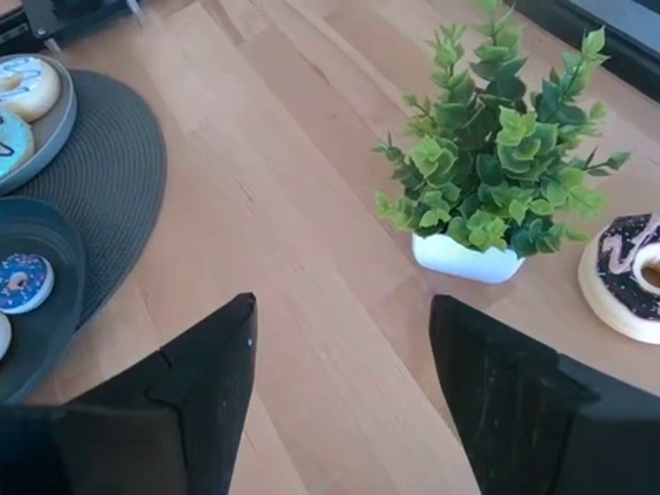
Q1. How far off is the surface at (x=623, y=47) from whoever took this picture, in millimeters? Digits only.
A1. 368

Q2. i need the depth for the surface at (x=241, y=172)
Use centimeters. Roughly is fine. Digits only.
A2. 38

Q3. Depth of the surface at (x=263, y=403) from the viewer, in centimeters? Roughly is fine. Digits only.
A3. 29

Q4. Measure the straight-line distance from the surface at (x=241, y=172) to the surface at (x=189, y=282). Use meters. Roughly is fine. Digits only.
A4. 0.11

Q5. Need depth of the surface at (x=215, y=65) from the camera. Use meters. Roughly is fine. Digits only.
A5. 0.45

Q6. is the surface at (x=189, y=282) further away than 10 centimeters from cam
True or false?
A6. True.

